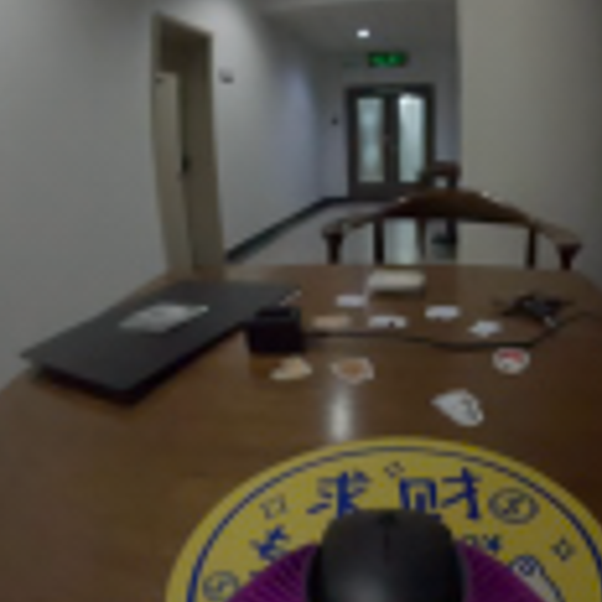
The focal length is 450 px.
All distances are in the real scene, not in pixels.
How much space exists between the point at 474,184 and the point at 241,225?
3.102 m

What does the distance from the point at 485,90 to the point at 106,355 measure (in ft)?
5.286

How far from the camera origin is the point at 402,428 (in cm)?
29.5

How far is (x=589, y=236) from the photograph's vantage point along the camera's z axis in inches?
51.09

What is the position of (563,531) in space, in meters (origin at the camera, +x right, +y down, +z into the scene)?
(0.131, 0.114, 0.180)

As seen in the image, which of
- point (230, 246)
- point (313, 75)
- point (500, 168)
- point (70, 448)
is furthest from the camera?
point (313, 75)

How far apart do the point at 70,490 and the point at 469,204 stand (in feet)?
4.224

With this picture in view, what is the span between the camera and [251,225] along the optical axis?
473.0 cm

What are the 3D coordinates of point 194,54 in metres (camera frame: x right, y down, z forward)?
(-1.001, -2.158, 3.412)

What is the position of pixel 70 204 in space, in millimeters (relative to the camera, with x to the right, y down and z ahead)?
(-1263, -568, 2187)

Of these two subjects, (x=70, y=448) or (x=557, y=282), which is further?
(x=557, y=282)

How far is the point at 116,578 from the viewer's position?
0.190 meters

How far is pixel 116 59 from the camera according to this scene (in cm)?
230.1

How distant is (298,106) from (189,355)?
606.2 centimetres

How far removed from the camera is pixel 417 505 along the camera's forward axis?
8.59 inches

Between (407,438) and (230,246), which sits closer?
(407,438)

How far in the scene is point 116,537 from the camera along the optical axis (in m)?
0.220

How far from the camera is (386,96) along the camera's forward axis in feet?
21.677

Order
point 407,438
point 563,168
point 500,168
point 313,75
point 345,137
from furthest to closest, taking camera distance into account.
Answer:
point 345,137, point 313,75, point 500,168, point 563,168, point 407,438

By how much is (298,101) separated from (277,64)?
35.90 inches

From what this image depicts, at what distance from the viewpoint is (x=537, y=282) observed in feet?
1.940

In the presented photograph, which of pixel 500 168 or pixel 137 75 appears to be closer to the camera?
pixel 500 168

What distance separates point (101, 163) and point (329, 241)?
196.3 cm
